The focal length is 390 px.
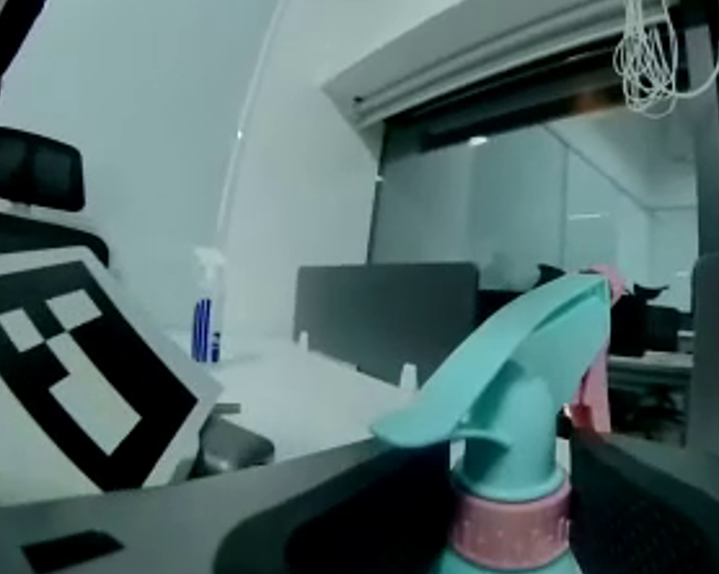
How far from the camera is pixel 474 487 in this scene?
89 millimetres

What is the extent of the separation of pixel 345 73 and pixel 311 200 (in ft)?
1.669

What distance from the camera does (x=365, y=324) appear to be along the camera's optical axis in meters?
0.912

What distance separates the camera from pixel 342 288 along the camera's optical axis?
1024mm

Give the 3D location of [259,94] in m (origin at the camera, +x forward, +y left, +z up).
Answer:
(1.464, 0.414, 0.713)

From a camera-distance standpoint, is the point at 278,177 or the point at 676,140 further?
the point at 278,177

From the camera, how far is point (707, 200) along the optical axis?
1.804ft

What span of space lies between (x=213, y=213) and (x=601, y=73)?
1.421 meters

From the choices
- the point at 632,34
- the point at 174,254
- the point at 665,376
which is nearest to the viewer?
the point at 632,34

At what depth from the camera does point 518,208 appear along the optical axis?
4.436ft

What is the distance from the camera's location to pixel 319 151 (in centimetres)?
159.7

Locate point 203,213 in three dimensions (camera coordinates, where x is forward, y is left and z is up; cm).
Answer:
(143.4, 56.0, 24.7)

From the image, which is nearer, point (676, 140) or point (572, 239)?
point (676, 140)

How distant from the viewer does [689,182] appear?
792mm

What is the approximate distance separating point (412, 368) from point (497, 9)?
3.146 ft

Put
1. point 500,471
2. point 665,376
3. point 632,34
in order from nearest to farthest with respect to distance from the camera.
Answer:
point 500,471, point 632,34, point 665,376

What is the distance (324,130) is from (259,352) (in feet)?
3.101

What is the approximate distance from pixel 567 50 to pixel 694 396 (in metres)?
1.033

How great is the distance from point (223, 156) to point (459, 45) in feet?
2.998

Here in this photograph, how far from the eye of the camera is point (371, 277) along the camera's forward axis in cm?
90.5

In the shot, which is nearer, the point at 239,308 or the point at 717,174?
the point at 717,174

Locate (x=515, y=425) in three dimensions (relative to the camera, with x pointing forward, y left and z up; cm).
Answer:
(8.5, -3.4, -3.3)

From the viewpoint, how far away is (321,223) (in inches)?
64.25
